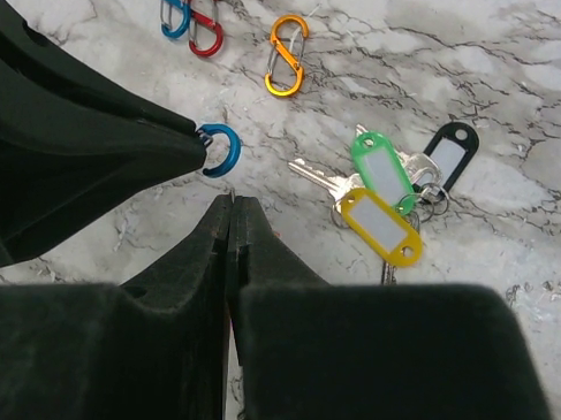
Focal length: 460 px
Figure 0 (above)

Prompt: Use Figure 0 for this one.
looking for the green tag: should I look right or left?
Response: right

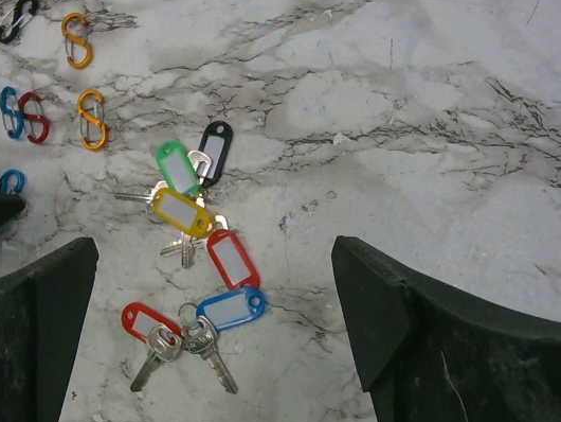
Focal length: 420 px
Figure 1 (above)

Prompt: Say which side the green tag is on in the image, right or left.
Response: left

